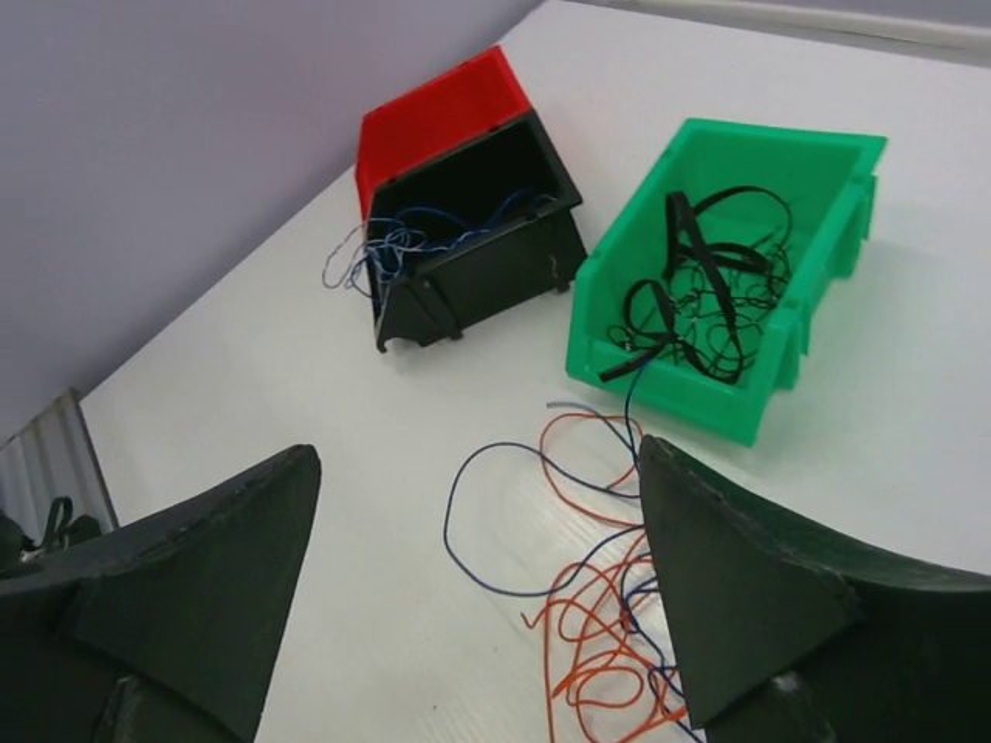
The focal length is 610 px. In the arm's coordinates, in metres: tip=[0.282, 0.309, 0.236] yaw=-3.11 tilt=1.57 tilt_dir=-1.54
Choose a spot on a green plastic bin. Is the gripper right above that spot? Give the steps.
Green plastic bin: at (821, 171)
Spot straight below the gripper: (641, 668)
Offset right in the image: about 0.158 m
Offset up in the image: about 0.235 m
Image right, in the arm's axes = (cos(yaw), sin(yaw)) = (cos(-3.11), sin(-3.11)) = (-1.000, -0.032)
Image up, in the arm's axes = (-sin(yaw), cos(yaw)) = (0.032, -1.000)
Move = offset right * image right + offset up * image up = 0.158 * (-1.000, -0.032) + 0.235 * (0.032, -1.000) = (-0.150, -0.240) m
Target = tip + move = (0.282, 0.309) + (-0.150, -0.240) = (0.132, 0.069) m
Length of the move = sqrt((-0.150)^2 + (-0.240)^2) = 0.283 m
Lined up (within 0.02 m)? 0.283 >= 0.02, so no
